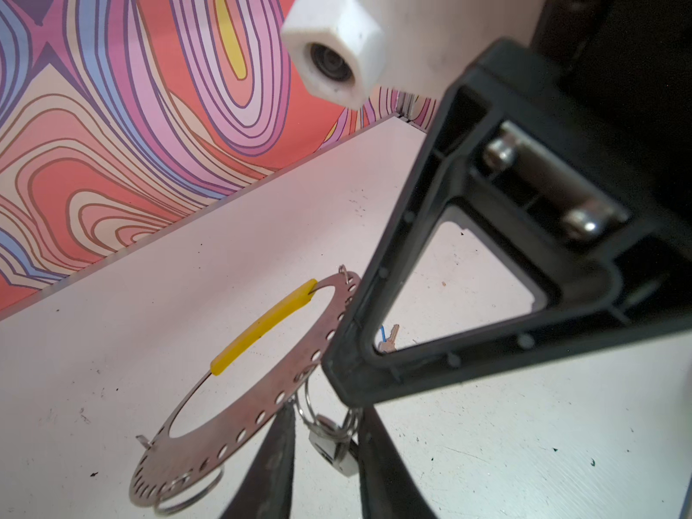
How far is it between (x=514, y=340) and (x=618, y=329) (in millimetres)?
17

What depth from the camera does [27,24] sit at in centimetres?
29.2

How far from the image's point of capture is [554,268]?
0.071 meters

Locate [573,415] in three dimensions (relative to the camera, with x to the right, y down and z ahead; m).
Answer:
(0.279, 0.180, 0.383)

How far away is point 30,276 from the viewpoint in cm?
42.0

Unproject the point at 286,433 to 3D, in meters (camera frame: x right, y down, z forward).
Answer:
(-0.016, 0.043, 0.077)

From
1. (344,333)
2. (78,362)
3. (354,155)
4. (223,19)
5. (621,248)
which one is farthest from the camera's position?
(354,155)

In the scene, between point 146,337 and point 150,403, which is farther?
point 146,337

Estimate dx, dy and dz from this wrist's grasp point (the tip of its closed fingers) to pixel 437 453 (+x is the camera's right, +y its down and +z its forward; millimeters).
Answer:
(111, 159, 251)

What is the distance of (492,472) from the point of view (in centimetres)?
34.1

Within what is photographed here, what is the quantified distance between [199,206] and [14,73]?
28.8 cm

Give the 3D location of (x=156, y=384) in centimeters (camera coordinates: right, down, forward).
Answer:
(-24.6, 15.1, 36.1)

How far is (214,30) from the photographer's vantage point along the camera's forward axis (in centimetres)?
41.8

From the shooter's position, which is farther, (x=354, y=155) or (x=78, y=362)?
(x=354, y=155)

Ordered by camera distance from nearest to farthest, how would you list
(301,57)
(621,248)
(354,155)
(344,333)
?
(621,248), (344,333), (301,57), (354,155)

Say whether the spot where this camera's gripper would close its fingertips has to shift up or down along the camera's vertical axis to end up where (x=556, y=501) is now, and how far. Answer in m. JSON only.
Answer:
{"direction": "down", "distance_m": 0.193}

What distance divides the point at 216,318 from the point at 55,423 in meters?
0.209

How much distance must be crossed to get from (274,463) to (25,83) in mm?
500

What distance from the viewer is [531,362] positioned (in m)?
0.064

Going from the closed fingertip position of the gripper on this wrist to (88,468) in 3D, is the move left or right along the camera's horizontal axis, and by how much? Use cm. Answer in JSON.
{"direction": "left", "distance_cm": 28.0}

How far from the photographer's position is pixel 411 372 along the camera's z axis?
0.248 ft

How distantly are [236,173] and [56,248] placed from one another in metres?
0.318

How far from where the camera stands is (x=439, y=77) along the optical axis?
0.347 ft

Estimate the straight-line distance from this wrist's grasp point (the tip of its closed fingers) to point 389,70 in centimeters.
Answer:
11.9

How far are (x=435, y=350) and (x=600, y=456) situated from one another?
438 mm

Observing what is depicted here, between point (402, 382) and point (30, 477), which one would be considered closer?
point (402, 382)

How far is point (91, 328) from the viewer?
0.395m
